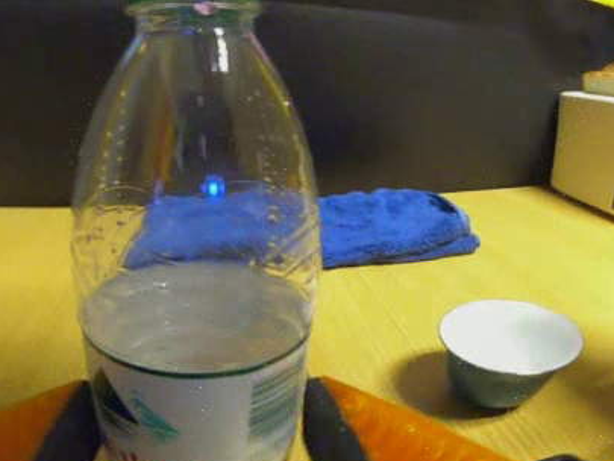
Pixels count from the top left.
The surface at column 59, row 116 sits 44.2 cm from the camera.
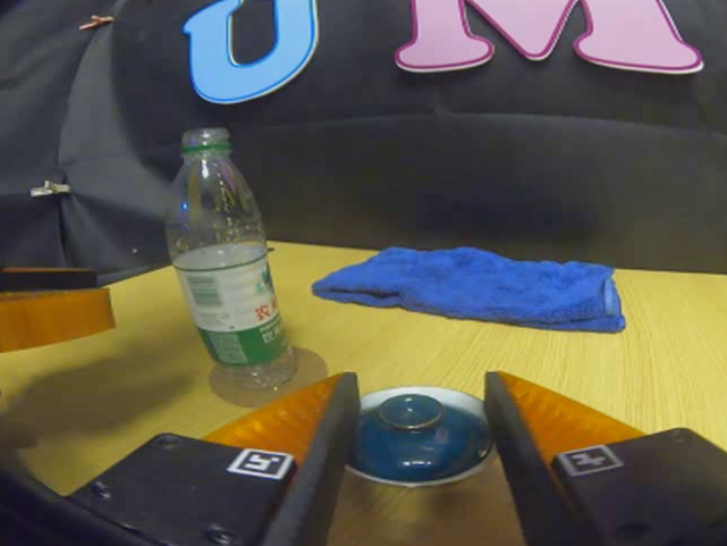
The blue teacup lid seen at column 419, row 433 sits 11.9 cm from the camera.
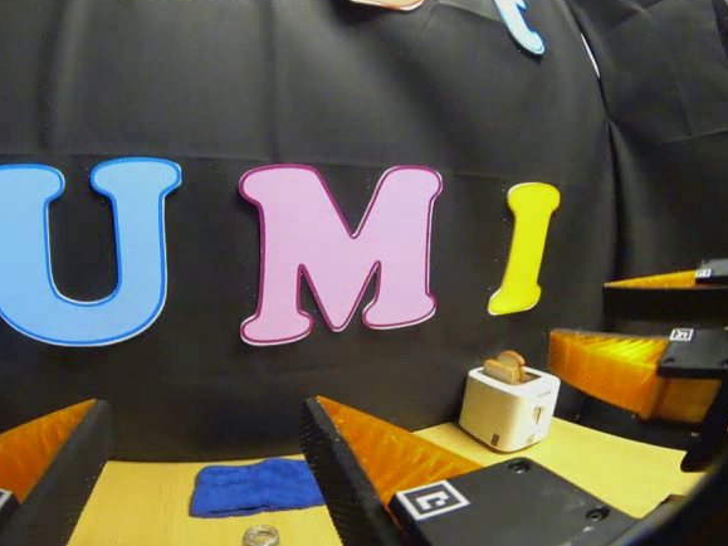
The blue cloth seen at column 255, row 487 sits 58.9 cm from the camera.
